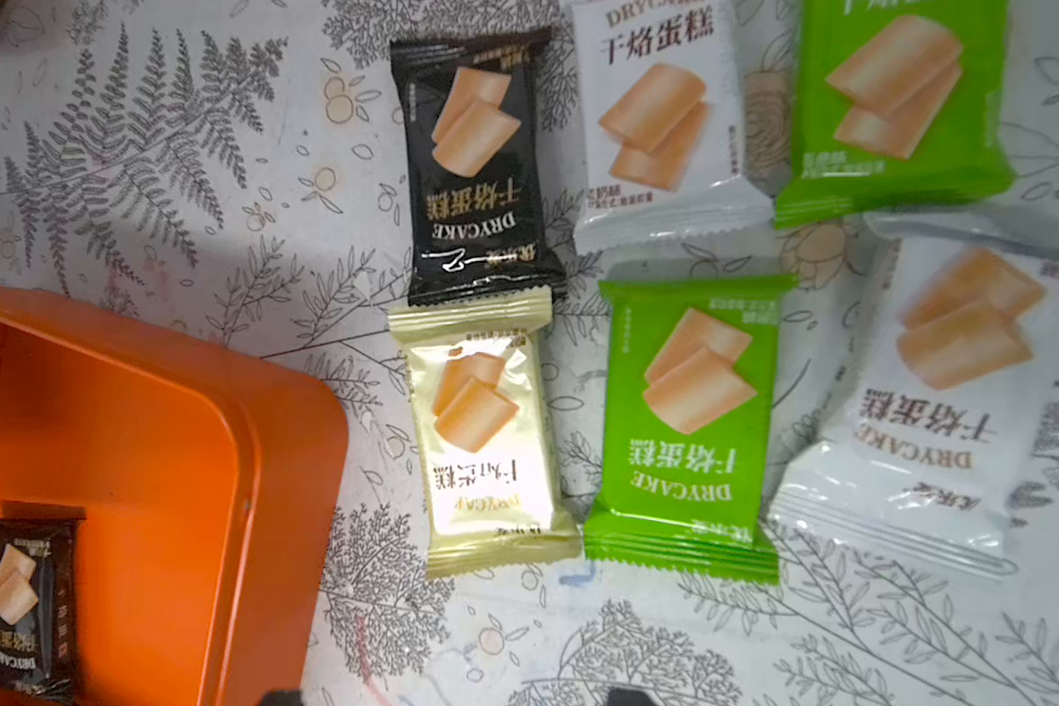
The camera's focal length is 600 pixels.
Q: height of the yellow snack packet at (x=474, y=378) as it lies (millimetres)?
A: 20
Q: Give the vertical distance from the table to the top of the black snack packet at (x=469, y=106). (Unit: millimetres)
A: 16
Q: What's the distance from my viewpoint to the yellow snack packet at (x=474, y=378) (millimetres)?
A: 189
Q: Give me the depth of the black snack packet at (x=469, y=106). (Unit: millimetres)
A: 189
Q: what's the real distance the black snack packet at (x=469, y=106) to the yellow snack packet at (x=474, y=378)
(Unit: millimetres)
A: 80
